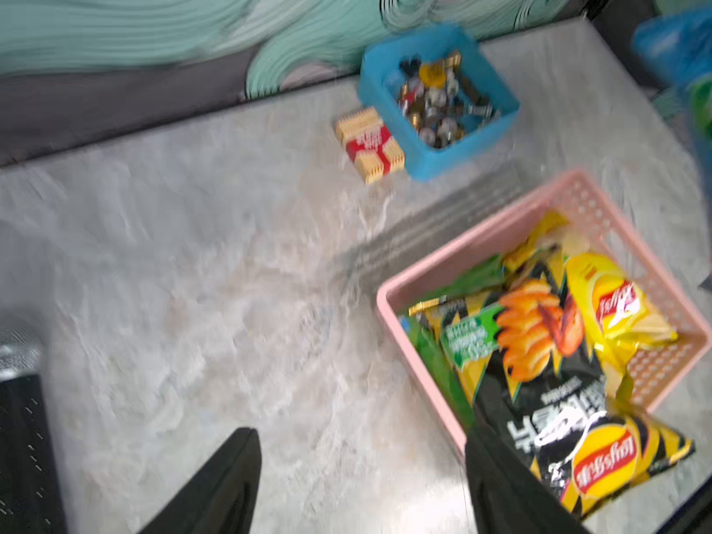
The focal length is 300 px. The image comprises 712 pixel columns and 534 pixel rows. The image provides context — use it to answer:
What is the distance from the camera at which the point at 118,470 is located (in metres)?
0.30

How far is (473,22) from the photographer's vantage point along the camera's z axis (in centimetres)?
54.5

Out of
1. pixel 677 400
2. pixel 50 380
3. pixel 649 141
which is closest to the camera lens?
pixel 50 380

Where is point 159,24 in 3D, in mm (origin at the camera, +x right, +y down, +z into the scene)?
(-231, -267, 362)

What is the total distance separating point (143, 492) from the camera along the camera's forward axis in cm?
29.8

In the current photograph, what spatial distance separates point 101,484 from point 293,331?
0.739 ft

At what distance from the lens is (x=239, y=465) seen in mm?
80

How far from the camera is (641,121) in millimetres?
560

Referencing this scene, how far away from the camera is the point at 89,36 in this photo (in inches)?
13.58

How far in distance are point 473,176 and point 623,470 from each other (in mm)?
370

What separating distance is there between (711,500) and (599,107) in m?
0.59

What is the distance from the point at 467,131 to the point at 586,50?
14.49 inches

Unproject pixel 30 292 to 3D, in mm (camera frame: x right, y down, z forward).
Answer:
(-357, 26, 337)

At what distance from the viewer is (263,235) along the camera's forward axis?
0.39 metres

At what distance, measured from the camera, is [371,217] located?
0.42 meters

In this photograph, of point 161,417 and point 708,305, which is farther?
point 708,305

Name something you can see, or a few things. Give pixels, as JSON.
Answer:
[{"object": "green bag", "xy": [473, 279]}]
